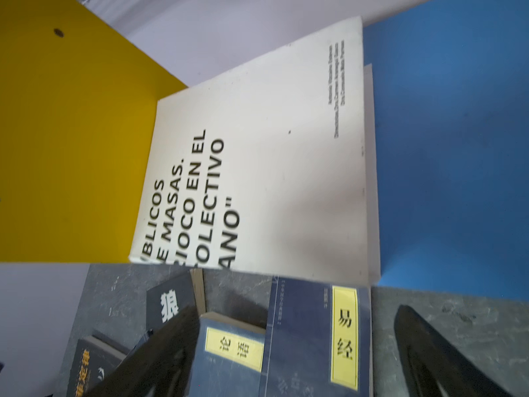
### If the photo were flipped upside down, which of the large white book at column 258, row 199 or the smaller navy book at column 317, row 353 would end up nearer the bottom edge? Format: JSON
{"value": "the large white book"}

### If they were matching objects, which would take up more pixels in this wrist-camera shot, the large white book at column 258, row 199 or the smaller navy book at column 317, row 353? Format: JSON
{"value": "the large white book"}

